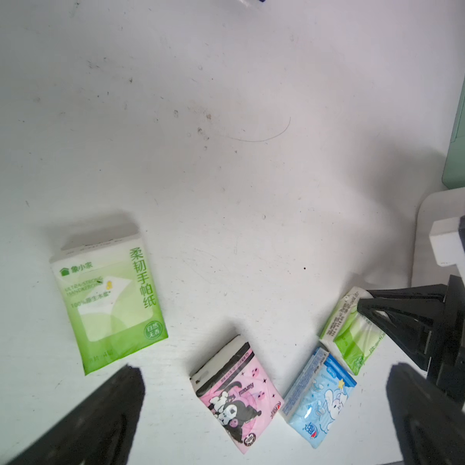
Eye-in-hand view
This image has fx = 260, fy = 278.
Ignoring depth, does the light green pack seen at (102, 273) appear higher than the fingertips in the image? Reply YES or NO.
YES.
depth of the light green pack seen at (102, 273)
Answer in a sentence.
It's roughly 16.8 cm from the lens.
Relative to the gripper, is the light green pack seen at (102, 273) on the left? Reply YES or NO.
YES
